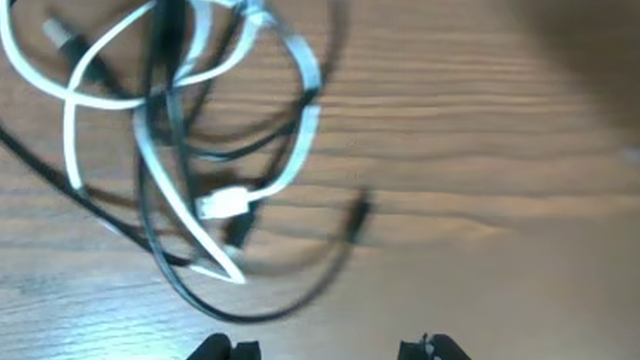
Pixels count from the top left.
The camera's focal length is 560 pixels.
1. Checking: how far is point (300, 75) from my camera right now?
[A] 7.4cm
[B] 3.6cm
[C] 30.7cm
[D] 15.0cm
[C]
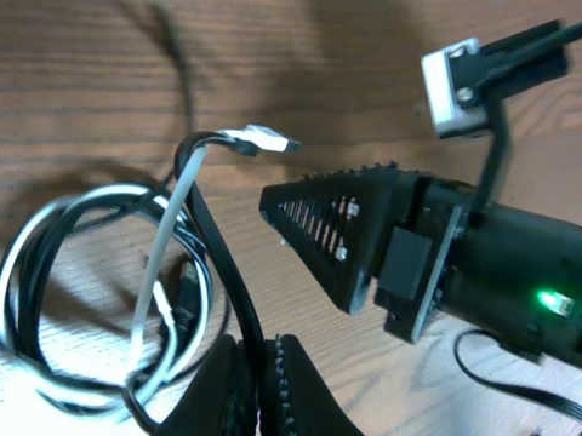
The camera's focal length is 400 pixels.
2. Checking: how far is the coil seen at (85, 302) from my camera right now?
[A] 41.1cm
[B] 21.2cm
[B]
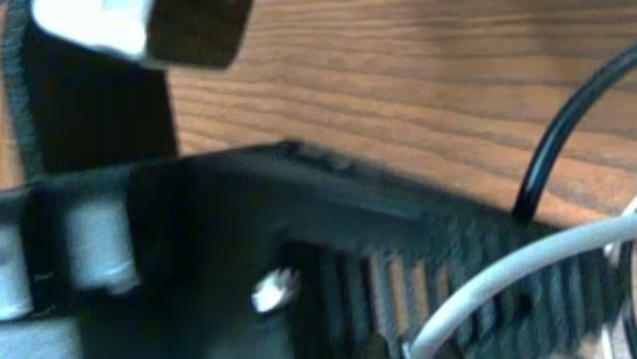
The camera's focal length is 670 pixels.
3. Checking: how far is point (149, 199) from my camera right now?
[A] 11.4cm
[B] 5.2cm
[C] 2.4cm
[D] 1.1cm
[A]
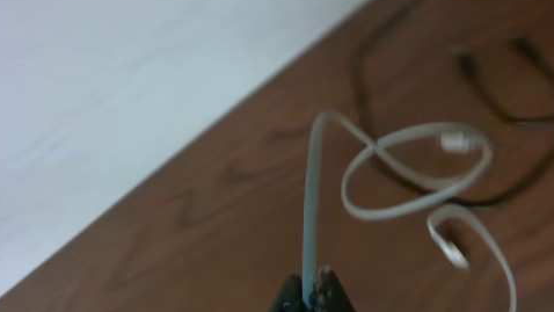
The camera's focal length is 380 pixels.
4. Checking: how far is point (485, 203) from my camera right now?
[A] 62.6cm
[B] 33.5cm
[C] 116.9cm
[B]
